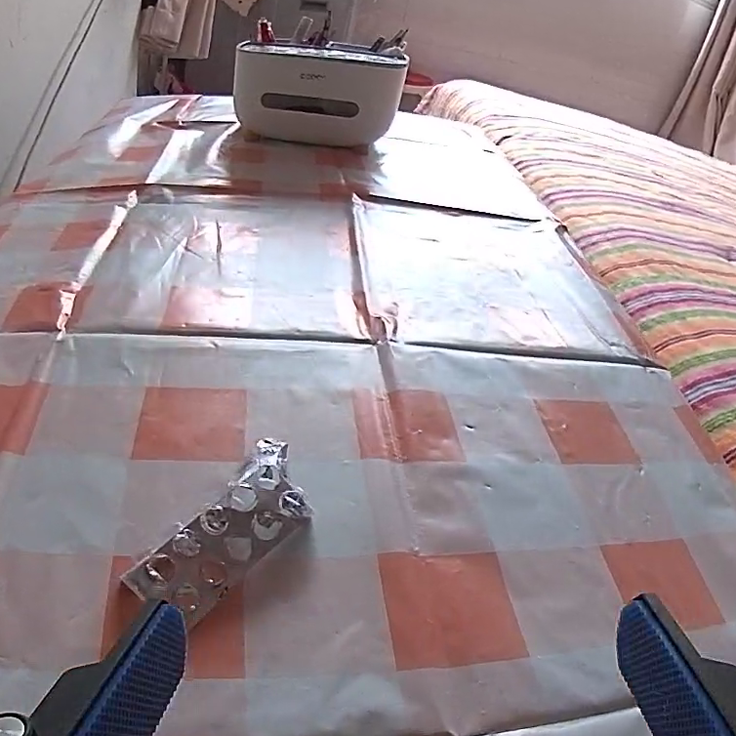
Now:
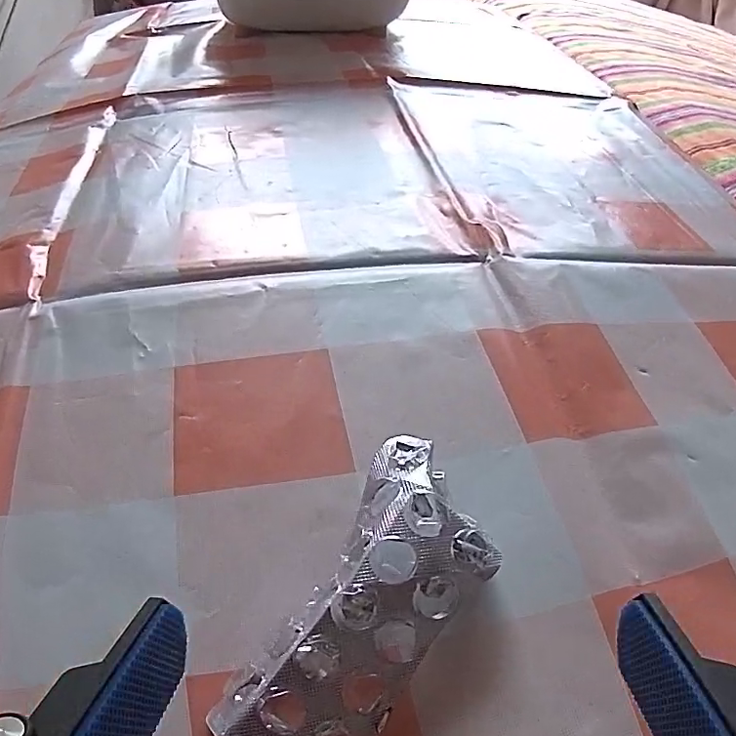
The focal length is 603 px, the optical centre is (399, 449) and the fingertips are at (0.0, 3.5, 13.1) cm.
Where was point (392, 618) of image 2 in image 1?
[237, 532]
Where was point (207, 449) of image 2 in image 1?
[155, 436]
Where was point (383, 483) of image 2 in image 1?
[250, 461]
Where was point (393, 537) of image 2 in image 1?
[245, 485]
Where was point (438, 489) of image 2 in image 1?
[281, 467]
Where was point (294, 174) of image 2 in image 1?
[257, 267]
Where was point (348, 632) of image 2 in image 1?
[208, 533]
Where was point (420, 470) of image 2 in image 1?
[273, 455]
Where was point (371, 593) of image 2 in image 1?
[225, 514]
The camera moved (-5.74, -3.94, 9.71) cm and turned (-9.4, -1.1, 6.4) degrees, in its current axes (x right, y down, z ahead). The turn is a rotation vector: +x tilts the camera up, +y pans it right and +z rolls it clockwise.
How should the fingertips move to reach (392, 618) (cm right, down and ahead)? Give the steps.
Match in image 1: (237, 532)
Lens distortion: small
With the camera's turn undone = (237, 532) rotated by (9.4, 1.1, -6.4) degrees = (256, 449)
Disparity in y = 449 - 618 = -169 px
Pixels from centre = 449 - 449 = 0 px
Depth = (focal length * move down - pixels from centre * move ahead) / disparity = (603 * (-3.94) - 0 * 9.71) / (-169) = (-2375.82 - 0) / (-169) = -2375.82 / (-169) = 14.1 cm
Right of the camera = (x - centre x) * depth / focal length = (392 - 399) * 14.1 / 603 = -0.2 cm
Down from the camera = (y - centre y) * depth / focal length = (618 - 449) * 14.1 / 603 = 4.0 cm
From the fingertips = (right, down, depth) - fingertips = (-0.2, 4.0, 14.1) - (0.0, 3.5, 13.1) = (-0.2, 0.5, 1.0) cm
Between the fingers? maybe
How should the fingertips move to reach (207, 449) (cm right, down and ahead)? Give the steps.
Match in image 1: (155, 436)
Lens distortion: small
With the camera's turn undone = (155, 436) rotated by (9.4, 1.1, -6.4) degrees = (160, 364)
Disparity in y = 364 - 449 = -85 px
Pixels from centre = 364 - 449 = -85 px
Depth = (focal length * move down - pixels from centre * move ahead) / disparity = (603 * (-3.94) - (-85) * 9.71) / (-85) = (-2375.82 - (-825.35)) / (-85) = -1550.47 / (-85) = 18.2 cm
Right of the camera ~ -6.0 cm
Down from the camera ~ 0.0 cm
From the fingertips = (right, down, depth) - fingertips = (-6.0, 0.0, 18.2) - (0.0, 3.5, 13.1) = (-6.0, -3.5, 5.1) cm
Between the fingers? no
